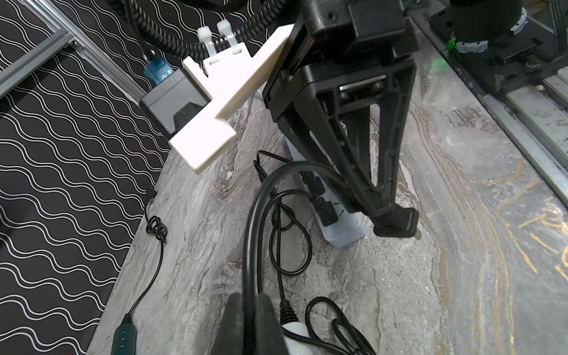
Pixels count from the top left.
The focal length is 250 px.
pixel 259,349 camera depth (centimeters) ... 6.8
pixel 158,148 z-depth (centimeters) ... 78.1
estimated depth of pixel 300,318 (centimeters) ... 28.2
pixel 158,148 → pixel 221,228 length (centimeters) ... 50.2
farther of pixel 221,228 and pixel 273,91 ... pixel 221,228
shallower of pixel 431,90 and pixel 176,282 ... pixel 431,90
